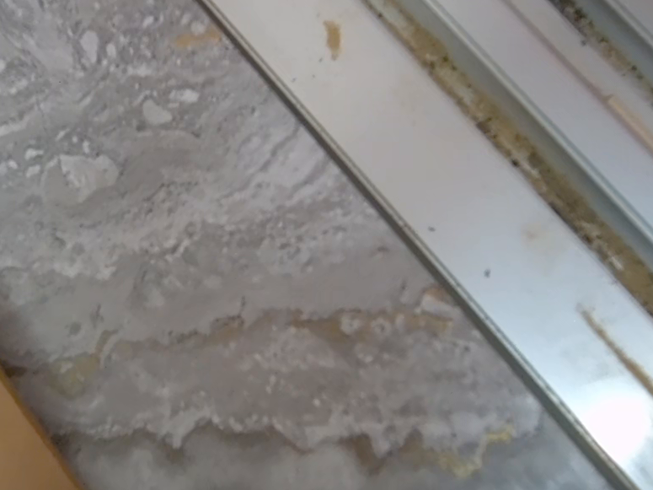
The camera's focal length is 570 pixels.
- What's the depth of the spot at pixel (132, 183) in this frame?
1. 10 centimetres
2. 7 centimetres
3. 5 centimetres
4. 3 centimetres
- 1
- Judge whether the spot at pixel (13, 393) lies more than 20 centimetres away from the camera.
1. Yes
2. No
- 2
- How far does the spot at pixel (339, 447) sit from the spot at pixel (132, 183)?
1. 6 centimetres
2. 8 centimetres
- 1
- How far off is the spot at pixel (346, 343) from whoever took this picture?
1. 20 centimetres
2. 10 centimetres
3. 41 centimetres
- 2
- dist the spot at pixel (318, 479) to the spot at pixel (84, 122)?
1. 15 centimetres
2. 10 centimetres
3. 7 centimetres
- 3
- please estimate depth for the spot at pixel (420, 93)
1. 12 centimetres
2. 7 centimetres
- 1
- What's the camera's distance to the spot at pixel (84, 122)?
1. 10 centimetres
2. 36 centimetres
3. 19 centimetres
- 1
